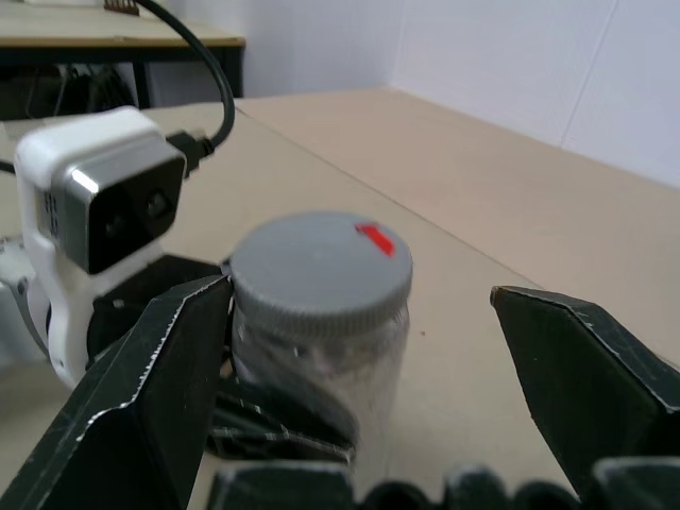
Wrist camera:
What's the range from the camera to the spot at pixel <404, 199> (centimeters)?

46.2 centimeters

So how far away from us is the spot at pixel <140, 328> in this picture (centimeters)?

6.8 centimeters

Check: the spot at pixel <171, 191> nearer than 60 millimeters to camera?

No

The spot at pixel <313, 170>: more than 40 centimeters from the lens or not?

Yes

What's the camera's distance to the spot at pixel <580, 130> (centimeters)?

63.1 centimeters

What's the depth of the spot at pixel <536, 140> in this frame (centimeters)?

72.0 centimeters

